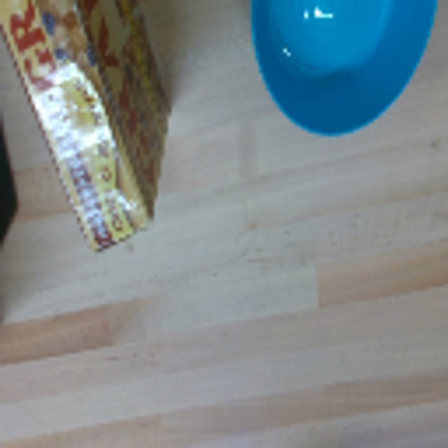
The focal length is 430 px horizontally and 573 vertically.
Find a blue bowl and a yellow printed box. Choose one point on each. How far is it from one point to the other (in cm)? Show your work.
Blue bowl: at (334, 68), depth ≈ 33.8 cm
Yellow printed box: at (89, 68), depth ≈ 19.5 cm
Difference across the image ≈ 15.1 cm
Depth difference = 33.8 - 19.5 = 14.3 cm
Distance = √(difference across the image² + depth difference²) = √(15.1² + 14.3²) = 20.8 cm
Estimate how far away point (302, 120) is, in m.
0.32
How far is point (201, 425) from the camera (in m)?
0.48
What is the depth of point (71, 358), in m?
0.44
